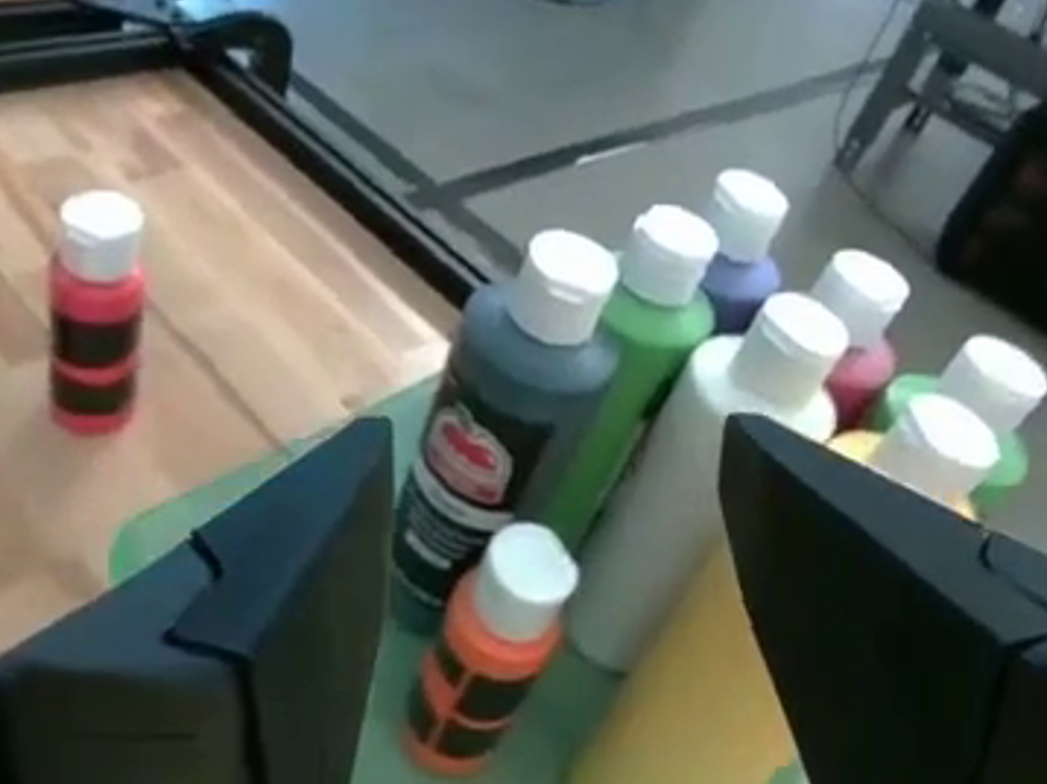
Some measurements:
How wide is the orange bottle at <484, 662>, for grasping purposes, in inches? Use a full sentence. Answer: The span of the orange bottle at <484, 662> from edge to edge is 1.2 inches.
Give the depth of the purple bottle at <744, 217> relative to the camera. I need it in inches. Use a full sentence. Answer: Along the camera's viewing axis, the purple bottle at <744, 217> is 13.1 inches out.
